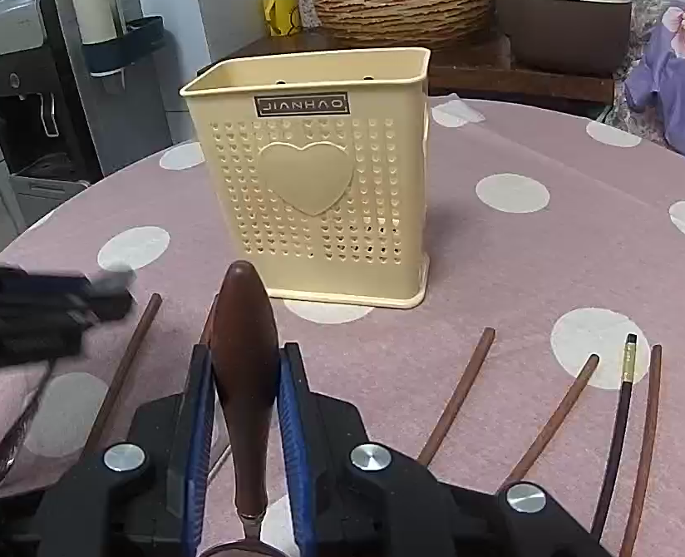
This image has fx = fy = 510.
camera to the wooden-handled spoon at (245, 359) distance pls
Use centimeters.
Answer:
11.1 cm
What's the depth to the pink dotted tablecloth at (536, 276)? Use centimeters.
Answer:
35.3 cm
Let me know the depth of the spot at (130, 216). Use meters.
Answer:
0.480 m
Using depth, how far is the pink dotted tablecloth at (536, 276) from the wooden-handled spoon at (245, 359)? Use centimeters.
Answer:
29.2 cm
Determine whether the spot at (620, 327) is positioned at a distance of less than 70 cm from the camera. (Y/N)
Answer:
Y
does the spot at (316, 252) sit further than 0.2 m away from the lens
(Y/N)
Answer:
Y
